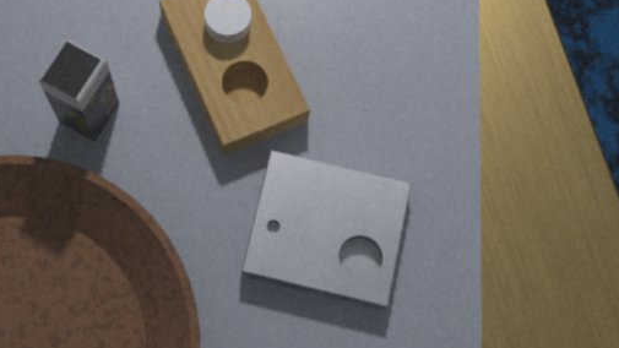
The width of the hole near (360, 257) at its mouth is 1.8 cm.
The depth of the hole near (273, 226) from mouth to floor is 0.4 cm.
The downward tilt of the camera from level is 74 deg.
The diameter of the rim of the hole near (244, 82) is 2.0 cm.
